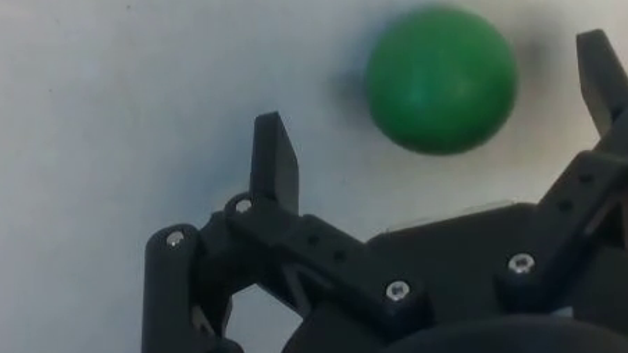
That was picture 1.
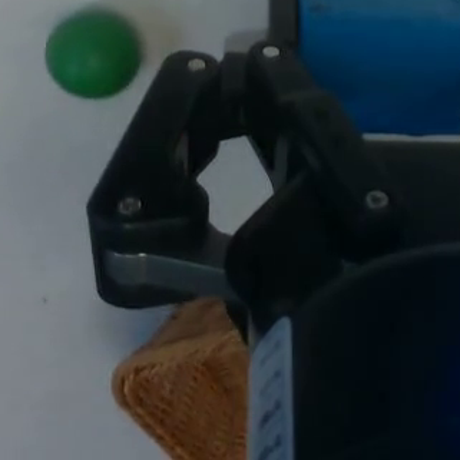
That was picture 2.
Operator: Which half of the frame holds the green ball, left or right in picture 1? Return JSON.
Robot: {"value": "right"}
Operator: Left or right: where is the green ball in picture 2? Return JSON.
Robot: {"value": "left"}
